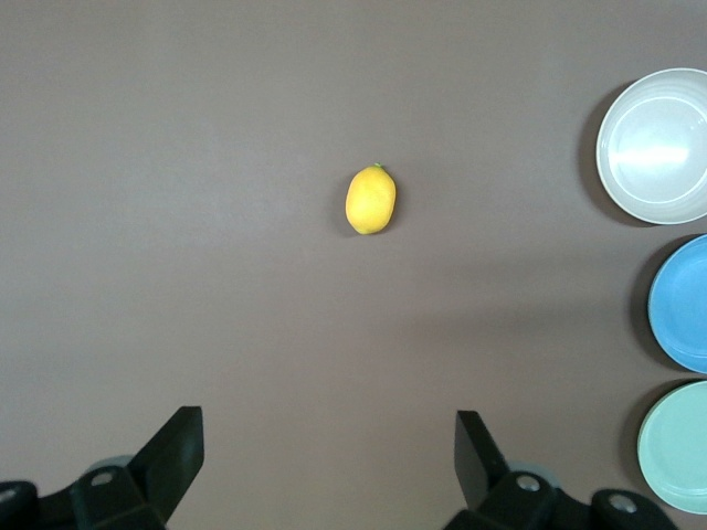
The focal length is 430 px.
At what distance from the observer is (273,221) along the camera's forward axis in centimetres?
59.4

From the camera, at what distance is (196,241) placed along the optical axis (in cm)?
59.9

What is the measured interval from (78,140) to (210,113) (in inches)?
7.41

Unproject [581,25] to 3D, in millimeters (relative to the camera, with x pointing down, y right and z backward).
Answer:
(-322, 297, -560)

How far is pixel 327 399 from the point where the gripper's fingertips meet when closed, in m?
0.474

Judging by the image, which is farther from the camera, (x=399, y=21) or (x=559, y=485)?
(x=559, y=485)

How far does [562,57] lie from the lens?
565 millimetres

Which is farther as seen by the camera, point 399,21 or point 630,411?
point 630,411

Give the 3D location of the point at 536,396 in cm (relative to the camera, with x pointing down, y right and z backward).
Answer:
(18.4, 25.9, -61.4)

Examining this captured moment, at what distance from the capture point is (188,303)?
23.96 inches

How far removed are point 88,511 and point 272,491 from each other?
2.021ft

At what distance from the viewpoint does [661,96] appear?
21.92 inches

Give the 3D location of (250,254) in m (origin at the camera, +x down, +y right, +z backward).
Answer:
(-0.021, -0.149, -0.600)

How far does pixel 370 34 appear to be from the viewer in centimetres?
56.6

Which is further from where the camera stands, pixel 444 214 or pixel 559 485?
pixel 559 485

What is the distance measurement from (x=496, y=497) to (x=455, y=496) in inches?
24.10

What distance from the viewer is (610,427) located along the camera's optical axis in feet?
2.025

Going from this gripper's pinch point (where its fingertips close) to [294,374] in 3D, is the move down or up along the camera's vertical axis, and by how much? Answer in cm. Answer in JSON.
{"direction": "down", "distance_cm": 8.9}

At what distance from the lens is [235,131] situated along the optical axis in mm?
582

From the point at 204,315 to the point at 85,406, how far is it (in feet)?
0.759

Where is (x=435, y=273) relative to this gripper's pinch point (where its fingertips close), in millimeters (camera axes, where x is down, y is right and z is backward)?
(-57, 120, -434)

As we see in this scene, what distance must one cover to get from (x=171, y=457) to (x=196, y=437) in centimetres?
2.1

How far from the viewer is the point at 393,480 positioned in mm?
632

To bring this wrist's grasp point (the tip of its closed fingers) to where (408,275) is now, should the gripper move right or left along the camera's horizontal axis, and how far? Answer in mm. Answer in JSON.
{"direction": "right", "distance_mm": 82}

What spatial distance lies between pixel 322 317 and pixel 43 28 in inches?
21.28
